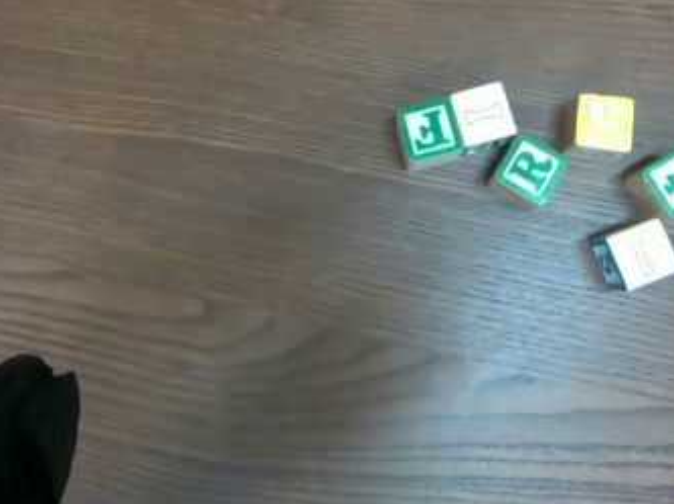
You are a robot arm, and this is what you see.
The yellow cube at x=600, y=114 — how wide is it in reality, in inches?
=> I'd put it at 1.4 in.
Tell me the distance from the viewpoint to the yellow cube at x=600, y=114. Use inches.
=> 14.0 in from the camera.
